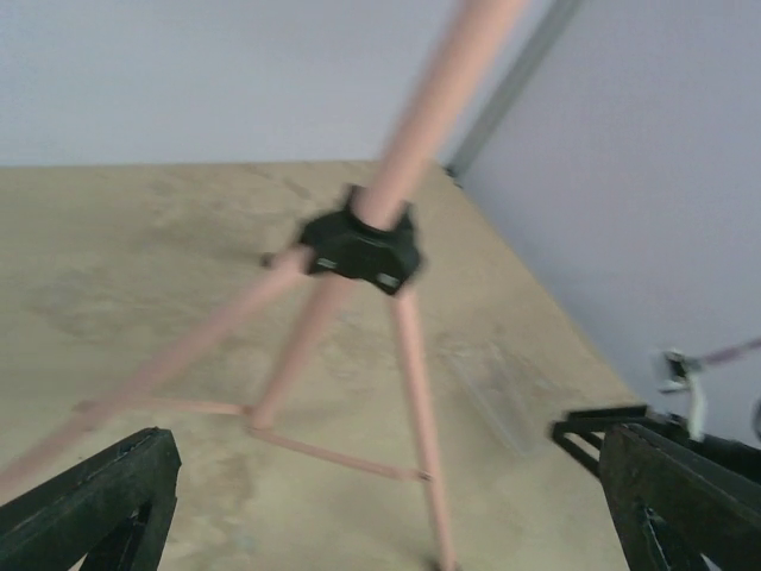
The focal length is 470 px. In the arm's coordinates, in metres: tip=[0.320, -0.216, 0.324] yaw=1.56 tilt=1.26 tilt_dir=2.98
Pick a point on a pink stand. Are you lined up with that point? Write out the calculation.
Pink stand: pixel (482, 23)
Where the gripper would land, going straight down: below the picture
Offset right in the picture ≈ 0.010 m
Offset up in the picture ≈ 0.124 m
Picture right, in the arm's axes = (cos(yaw), sin(yaw)) = (cos(1.56), sin(1.56)) = (0.011, 1.000)
Picture up, in the arm's axes = (-sin(yaw), cos(yaw)) = (-1.000, 0.011)
Move = offset right × picture right + offset up × picture up = 0.010 × (0.011, 1.000) + 0.124 × (-1.000, 0.011) = (-0.124, 0.011) m
Target = tip + move = (0.320, -0.216) + (-0.124, 0.011) = (0.196, -0.205) m
Distance to move = √((-0.124)² + 0.011²) = 0.124 m
Lined up (within 0.02 m)? 0.124 ≥ 0.02, so no
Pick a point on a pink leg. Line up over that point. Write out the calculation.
Pink leg: pixel (406, 302)
Where the gripper would land, going straight down: below the picture
Offset right in the picture ≈ 0.043 m
Offset up in the picture ≈ 0.117 m
Picture right, in the arm's axes = (cos(yaw), sin(yaw)) = (cos(1.56), sin(1.56)) = (0.011, 1.000)
Picture up, in the arm's axes = (-sin(yaw), cos(yaw)) = (-1.000, 0.011)
Move = offset right × picture right + offset up × picture up = 0.043 × (0.011, 1.000) + 0.117 × (-1.000, 0.011) = (-0.117, 0.044) m
Target = tip + move = (0.320, -0.216) + (-0.117, 0.044) = (0.203, -0.172) m
Distance to move = √((-0.117)² + 0.044²) = 0.125 m
Already lined up (within 0.02 m)? 0.125 ≥ 0.02, so no
